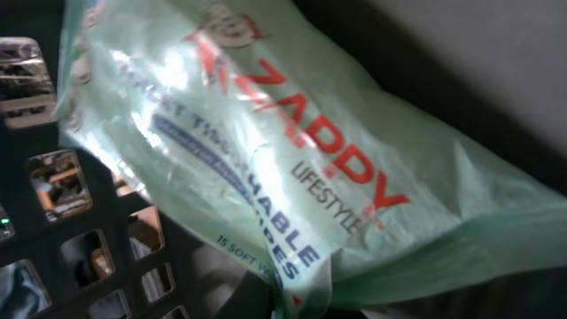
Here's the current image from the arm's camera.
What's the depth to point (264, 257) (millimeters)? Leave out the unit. 78
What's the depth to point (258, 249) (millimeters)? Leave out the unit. 80
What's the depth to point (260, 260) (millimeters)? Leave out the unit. 77
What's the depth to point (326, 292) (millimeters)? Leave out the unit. 61
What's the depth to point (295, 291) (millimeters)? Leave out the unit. 67
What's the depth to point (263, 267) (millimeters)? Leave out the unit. 76
